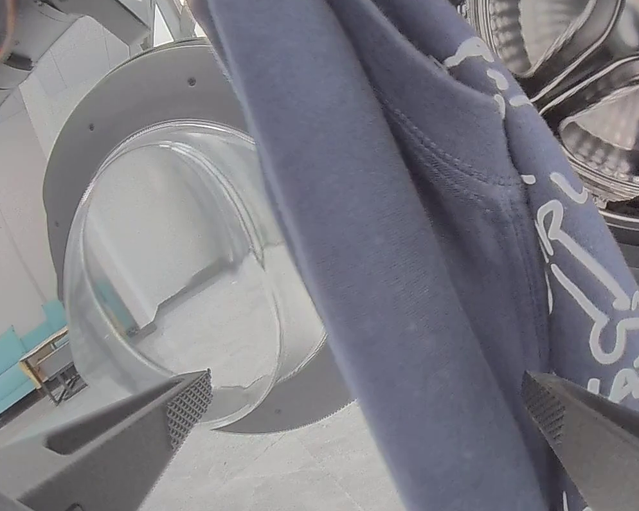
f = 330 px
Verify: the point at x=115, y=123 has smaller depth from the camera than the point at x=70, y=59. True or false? True.
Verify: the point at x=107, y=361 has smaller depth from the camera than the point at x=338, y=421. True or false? True.
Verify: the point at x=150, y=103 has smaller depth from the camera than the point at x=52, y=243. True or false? True.
